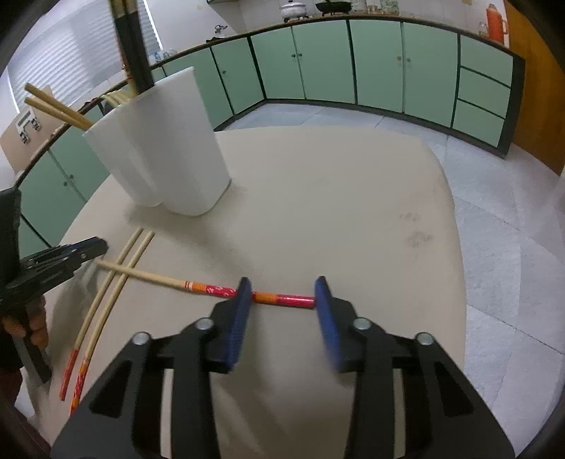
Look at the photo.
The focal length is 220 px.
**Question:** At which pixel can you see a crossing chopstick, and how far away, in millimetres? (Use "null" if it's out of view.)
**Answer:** (226, 290), 134 mm

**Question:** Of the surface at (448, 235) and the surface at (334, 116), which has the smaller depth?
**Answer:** the surface at (448, 235)

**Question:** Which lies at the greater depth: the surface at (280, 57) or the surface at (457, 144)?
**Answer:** the surface at (280, 57)

